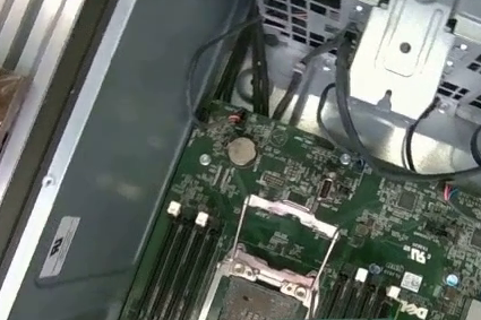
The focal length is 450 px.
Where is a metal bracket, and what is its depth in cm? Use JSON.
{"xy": [406, 43], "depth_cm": 24.5}
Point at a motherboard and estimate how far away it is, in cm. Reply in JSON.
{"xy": [278, 227], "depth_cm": 32.0}
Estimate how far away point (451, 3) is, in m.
0.246
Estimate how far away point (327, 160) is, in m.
0.323
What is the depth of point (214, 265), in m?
0.318
